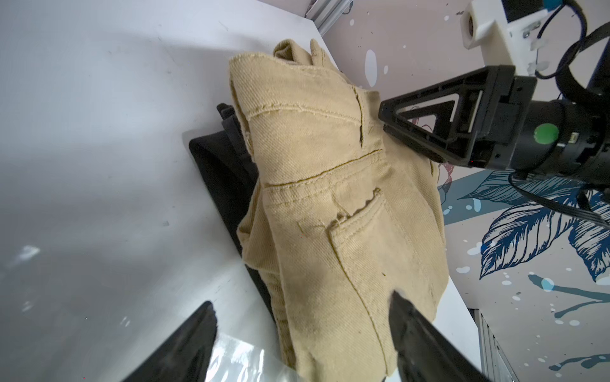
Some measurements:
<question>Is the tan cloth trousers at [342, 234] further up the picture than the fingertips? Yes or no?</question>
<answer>Yes.</answer>
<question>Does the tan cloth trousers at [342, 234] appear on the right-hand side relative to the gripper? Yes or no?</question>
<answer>yes</answer>
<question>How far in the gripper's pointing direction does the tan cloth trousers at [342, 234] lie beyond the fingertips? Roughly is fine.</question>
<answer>Something like 0.04 m.</answer>
